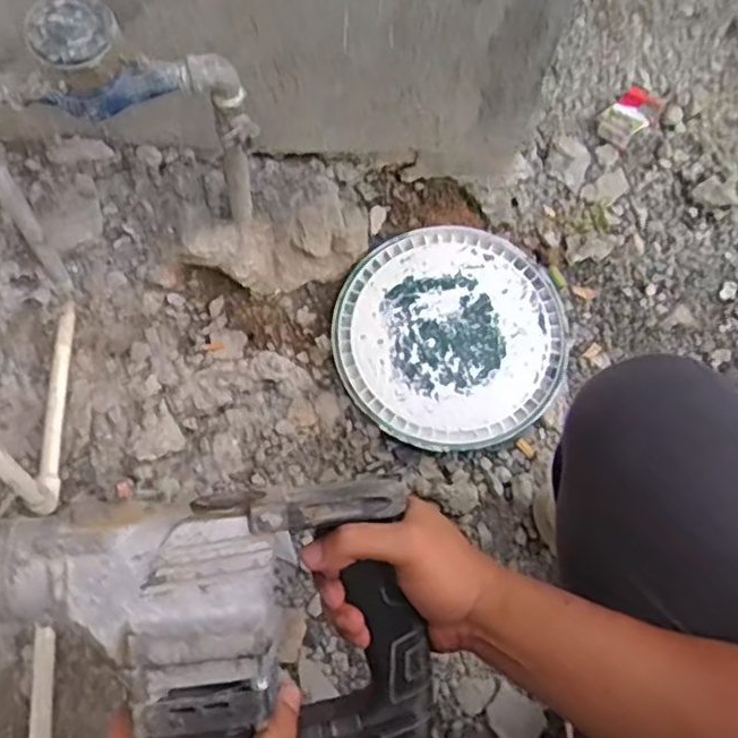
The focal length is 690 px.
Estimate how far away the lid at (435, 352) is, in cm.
90.6
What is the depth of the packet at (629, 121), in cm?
101.7
